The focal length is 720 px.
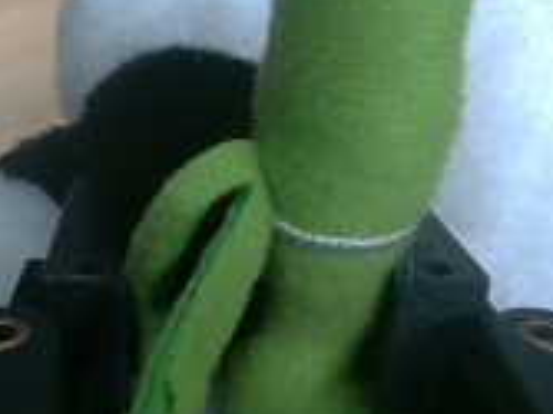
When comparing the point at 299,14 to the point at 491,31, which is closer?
the point at 299,14

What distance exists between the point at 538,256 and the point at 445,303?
2.6 cm

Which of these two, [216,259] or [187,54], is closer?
[216,259]

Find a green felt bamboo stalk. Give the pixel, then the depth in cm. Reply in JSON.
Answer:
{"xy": [352, 130], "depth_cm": 7.3}

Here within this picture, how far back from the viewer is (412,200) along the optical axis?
79 mm

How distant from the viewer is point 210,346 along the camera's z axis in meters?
0.078

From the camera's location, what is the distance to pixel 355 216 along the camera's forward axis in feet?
0.253

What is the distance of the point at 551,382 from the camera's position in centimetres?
6.9

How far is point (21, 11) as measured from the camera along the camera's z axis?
29.8cm

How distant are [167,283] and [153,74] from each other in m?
0.034

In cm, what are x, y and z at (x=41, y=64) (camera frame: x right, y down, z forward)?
(-9.8, -5.9, 28.7)

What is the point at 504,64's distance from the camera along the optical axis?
0.096m

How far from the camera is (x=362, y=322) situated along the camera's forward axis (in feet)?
0.276

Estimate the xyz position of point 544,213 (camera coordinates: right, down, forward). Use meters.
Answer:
(0.034, 0.001, 0.099)

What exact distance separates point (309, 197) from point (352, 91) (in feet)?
0.041

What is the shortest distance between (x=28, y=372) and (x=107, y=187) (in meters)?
0.035

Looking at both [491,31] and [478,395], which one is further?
[491,31]

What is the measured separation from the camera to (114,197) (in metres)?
0.092
